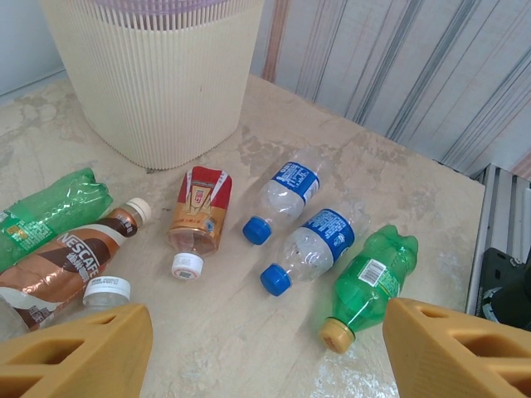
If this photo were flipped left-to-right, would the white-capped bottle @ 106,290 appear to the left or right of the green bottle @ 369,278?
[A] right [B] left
A
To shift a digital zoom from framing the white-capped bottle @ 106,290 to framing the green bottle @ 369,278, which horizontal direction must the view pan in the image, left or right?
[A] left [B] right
B
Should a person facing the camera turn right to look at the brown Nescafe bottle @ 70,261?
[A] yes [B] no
A
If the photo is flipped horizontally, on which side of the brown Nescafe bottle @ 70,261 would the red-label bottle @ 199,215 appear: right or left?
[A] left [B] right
A
